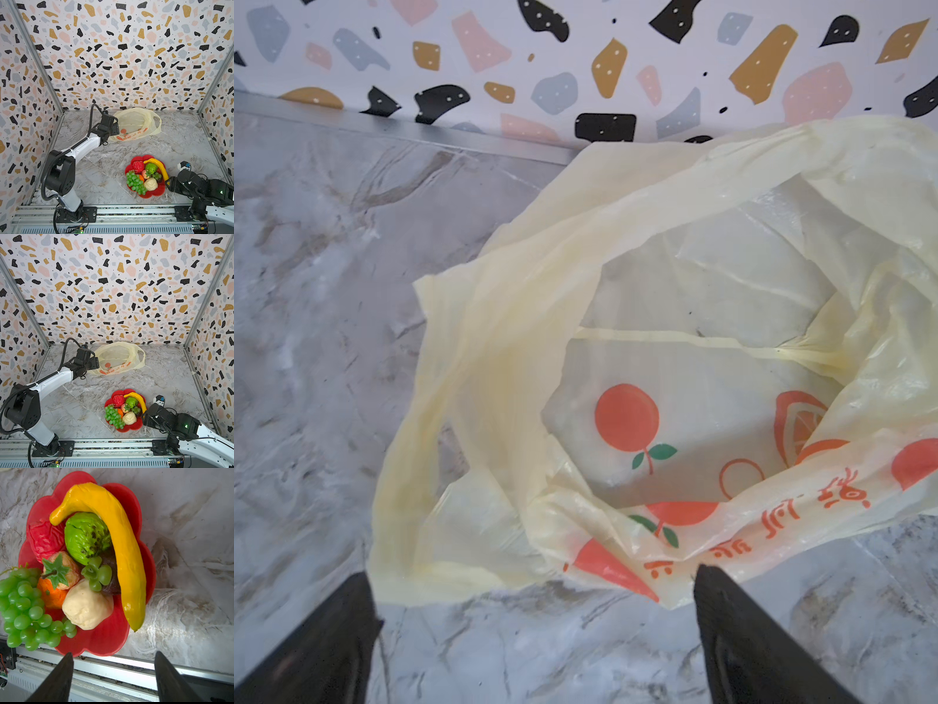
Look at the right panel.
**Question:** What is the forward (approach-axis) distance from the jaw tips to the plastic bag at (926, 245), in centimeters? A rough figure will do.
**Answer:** The fingertips would draw even with the plastic bag at (926, 245) after a forward move of 17 cm.

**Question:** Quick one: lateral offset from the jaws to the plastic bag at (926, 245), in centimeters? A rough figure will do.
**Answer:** The lateral move that lines the hand up with the plastic bag at (926, 245) is 23 cm right.

